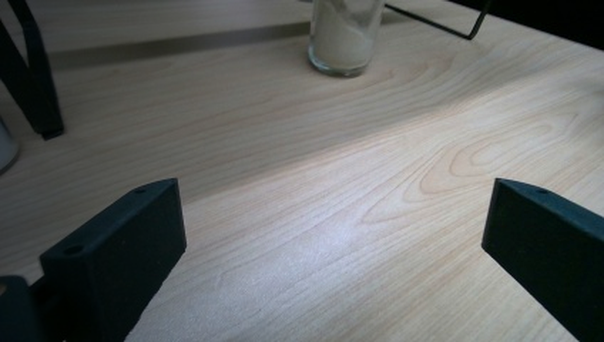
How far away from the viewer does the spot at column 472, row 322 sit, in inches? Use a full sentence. From the viewpoint of this photo, the spot at column 472, row 322 is 6.3 inches away.
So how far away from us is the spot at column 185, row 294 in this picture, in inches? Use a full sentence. Relative to the camera, the spot at column 185, row 294 sits at a depth of 6.0 inches.
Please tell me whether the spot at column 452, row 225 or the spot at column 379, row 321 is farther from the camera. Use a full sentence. Between the spot at column 452, row 225 and the spot at column 379, row 321, the more distant from the lens is the spot at column 452, row 225.
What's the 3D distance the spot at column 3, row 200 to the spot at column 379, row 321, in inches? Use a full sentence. The distance separating the spot at column 3, row 200 and the spot at column 379, row 321 is roughly 8.9 inches.
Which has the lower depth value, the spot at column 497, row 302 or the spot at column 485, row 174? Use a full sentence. Of the spot at column 497, row 302 and the spot at column 485, row 174, the camera is closer to the spot at column 497, row 302.
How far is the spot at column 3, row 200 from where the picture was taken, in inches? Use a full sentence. From the lens, the spot at column 3, row 200 is about 7.2 inches away.
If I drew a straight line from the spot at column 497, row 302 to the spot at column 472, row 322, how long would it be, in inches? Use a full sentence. Between the spot at column 497, row 302 and the spot at column 472, row 322, the distance is 0.8 inches.
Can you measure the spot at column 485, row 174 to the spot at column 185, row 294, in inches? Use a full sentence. The distance of the spot at column 485, row 174 from the spot at column 185, row 294 is about 9.4 inches.
